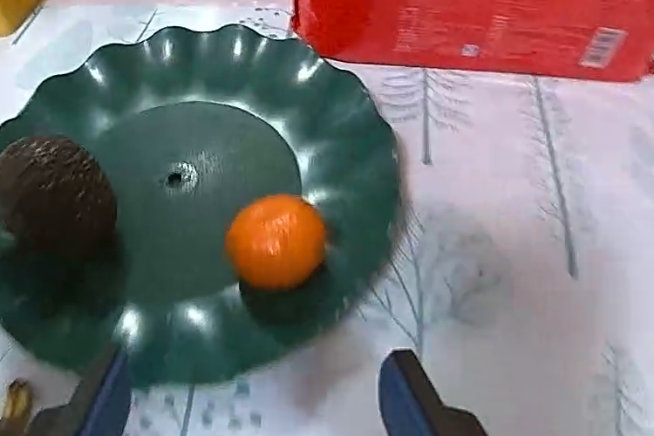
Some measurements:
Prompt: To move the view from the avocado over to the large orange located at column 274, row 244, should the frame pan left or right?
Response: right

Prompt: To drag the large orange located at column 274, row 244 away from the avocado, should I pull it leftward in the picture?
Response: no

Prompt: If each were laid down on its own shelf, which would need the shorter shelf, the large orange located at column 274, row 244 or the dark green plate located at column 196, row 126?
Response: the large orange

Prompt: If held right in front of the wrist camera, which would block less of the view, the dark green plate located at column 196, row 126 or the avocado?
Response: the avocado

